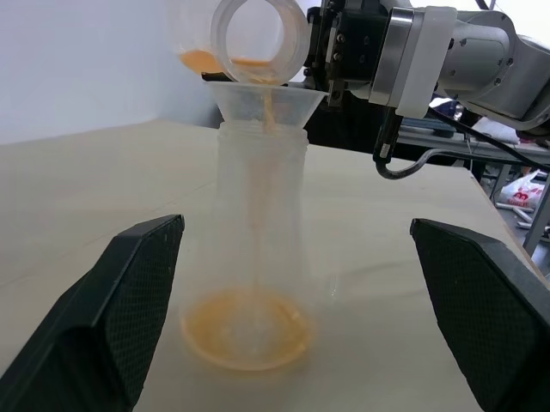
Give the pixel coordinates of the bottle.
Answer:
(258,249)

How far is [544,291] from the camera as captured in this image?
0.061 m

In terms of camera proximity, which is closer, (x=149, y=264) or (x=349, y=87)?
(x=149, y=264)

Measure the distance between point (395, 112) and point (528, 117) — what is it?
13.2 cm

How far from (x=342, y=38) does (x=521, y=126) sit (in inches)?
6.60

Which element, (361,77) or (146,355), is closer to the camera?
(146,355)

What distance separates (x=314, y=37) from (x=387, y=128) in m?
0.070

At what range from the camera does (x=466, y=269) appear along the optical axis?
2.92 inches

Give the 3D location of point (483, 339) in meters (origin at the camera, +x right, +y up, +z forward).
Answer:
(0.042, -0.027, 0.068)

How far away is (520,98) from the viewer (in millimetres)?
236

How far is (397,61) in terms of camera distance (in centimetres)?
17.4

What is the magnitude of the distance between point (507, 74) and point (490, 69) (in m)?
0.020

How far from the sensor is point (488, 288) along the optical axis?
0.067 metres

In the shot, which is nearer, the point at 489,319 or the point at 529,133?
the point at 489,319

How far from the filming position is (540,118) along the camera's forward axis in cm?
23.8

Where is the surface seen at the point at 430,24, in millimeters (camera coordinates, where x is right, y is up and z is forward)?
(76, 90, 164)

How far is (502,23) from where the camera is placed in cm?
21.6

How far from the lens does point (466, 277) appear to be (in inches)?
2.91
